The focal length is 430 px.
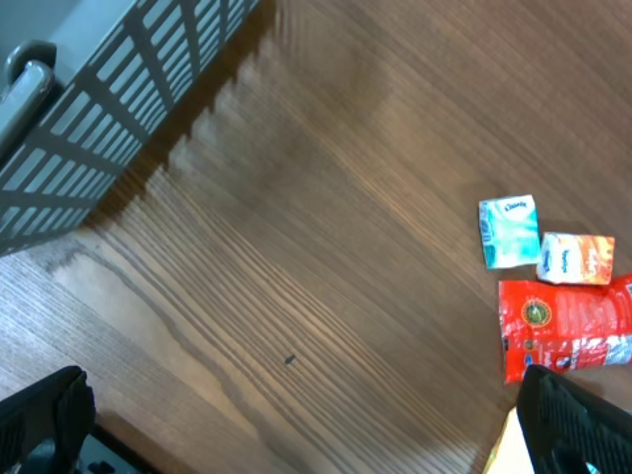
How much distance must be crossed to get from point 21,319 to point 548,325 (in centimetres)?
53.2

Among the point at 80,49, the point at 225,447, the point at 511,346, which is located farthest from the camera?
the point at 511,346

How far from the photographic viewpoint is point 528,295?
0.463 meters

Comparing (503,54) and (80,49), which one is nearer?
(80,49)

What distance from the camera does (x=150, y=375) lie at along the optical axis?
0.420m

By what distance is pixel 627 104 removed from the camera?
1.617 ft

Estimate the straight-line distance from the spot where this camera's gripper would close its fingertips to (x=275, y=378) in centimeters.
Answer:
36.2

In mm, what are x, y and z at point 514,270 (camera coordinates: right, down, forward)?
(218, 37, 474)

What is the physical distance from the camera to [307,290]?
1.449ft

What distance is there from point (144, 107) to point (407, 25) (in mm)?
299

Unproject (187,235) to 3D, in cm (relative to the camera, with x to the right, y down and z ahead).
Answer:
(-12.8, -0.2, 42.4)

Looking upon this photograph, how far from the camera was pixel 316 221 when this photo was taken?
44.3 cm

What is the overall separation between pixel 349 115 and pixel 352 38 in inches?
3.16

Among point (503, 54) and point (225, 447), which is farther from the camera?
point (503, 54)

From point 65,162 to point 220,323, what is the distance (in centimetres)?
23.2

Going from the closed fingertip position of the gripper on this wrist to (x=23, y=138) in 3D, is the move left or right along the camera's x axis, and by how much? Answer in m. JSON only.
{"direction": "left", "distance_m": 0.128}

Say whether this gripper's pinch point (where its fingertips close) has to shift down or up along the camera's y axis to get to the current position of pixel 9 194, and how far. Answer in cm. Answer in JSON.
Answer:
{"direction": "up", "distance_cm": 5.6}

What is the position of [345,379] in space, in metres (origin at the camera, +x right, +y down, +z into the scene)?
(0.031, 0.150, 0.448)

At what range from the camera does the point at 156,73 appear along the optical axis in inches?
10.72

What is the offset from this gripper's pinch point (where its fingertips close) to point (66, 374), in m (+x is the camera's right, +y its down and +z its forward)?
(-0.049, -0.005, -0.008)

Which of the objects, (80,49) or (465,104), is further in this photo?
(465,104)

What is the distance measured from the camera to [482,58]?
468 millimetres

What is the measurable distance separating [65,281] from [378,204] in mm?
321

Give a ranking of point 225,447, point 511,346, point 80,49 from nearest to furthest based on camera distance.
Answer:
point 80,49, point 225,447, point 511,346

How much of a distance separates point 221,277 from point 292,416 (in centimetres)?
16.3

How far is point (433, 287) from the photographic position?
0.462 metres

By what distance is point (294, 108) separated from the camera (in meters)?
0.439
